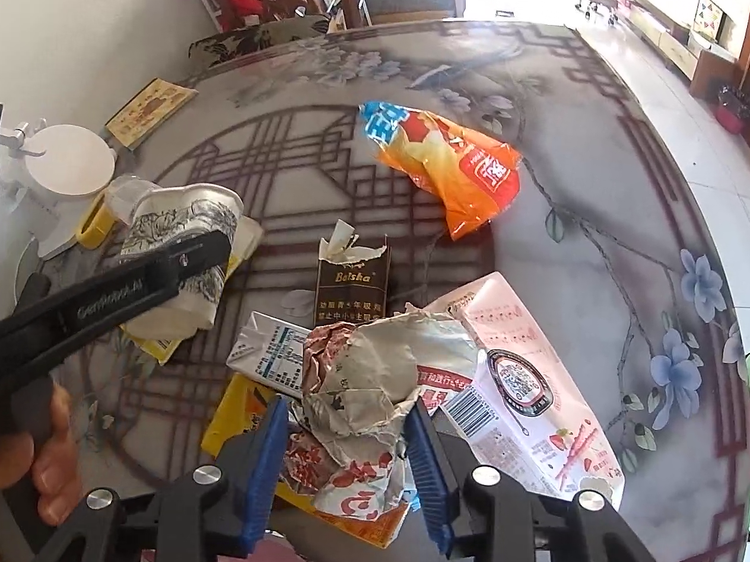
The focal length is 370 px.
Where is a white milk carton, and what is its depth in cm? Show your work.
Pixel: (272, 357)
Opposite edges: (261, 383), (288, 321)
Size in pixels = √((288 − 261)² + (383 − 321)²) = 68 px
Actual size ≈ 3.9 cm
Distance = focal length × actual size / size in pixels = 370 × 3.9 / 68 = 21.2 cm
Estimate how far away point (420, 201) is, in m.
0.28
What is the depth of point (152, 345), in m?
0.28
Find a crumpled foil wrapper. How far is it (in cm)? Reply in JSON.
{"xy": [366, 386], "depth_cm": 11.7}
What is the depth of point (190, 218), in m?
0.18
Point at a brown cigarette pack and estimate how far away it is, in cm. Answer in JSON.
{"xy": [352, 286], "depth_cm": 23.7}
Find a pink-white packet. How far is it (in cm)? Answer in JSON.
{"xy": [527, 392], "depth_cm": 15.7}
